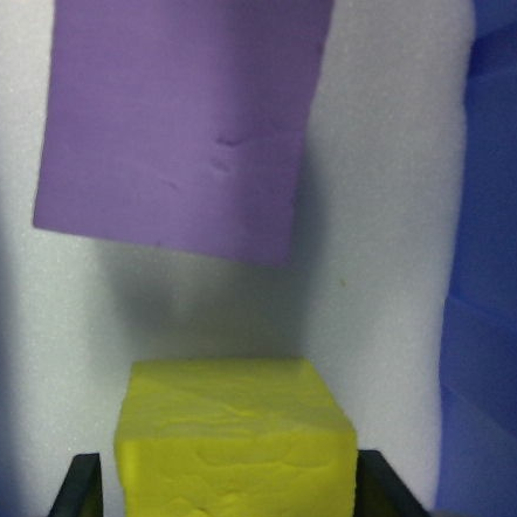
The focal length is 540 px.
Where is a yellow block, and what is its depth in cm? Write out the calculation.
Position in the image: (233, 461)
Opposite edges: (116, 460), (356, 460)
Size in the image = 356 - 116 = 240 px
Real size ≈ 6.1 cm
Depth = focal length · real size / size in the image = 540 · 6.1 / 240 = 13.7 cm
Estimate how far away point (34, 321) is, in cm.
18.9
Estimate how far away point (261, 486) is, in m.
0.14
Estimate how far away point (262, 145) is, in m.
0.12
